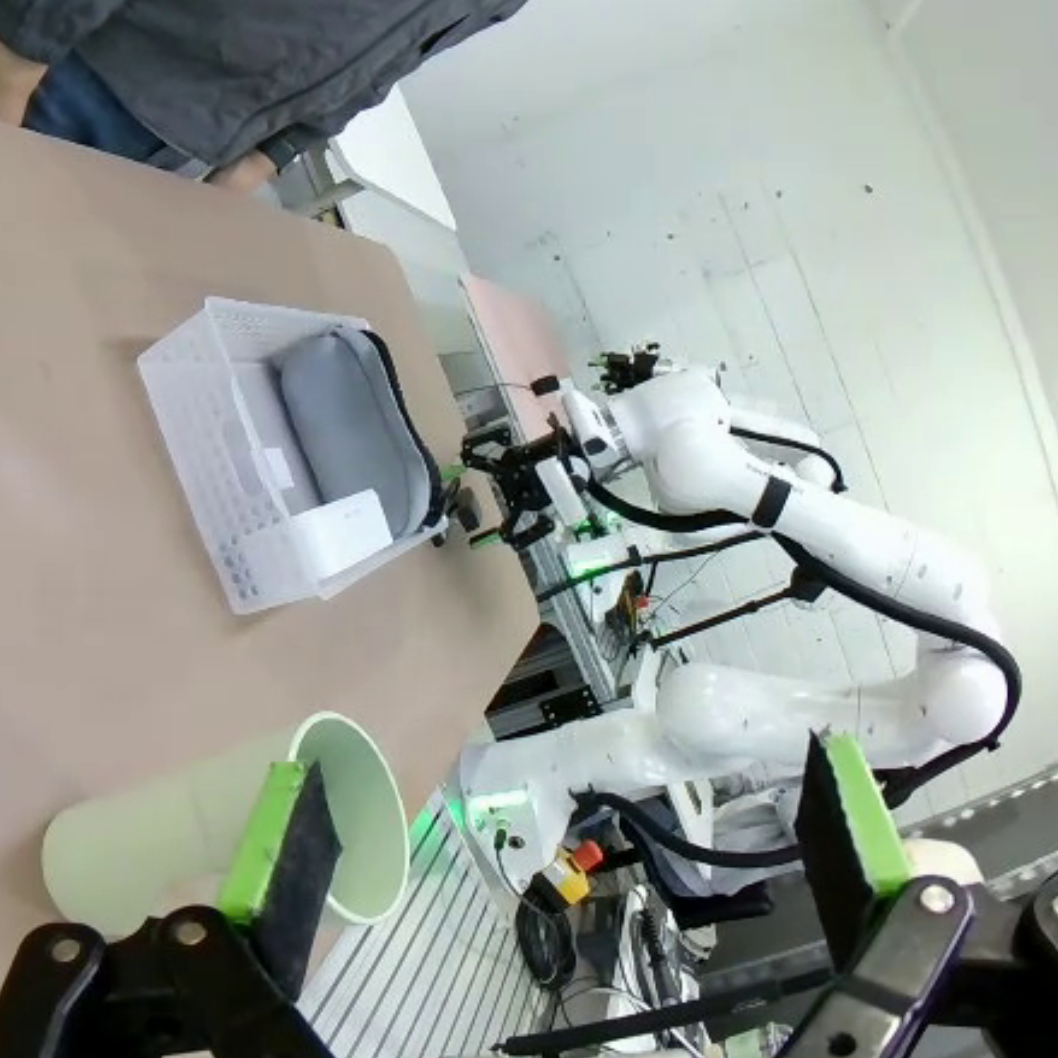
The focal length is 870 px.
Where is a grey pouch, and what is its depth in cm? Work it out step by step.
Position in the image: (345, 410)
Opposite edges: (316, 335), (401, 538)
Size in pixels = sqrt((401 - 316)^2 + (538 - 335)^2) = 220 px
Physical size: about 18.8 cm
Distance = focal length * physical size / size in pixels = 870 * 18.8 / 220 = 74.3 cm
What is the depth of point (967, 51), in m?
2.213
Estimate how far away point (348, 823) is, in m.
0.368
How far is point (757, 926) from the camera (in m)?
3.257
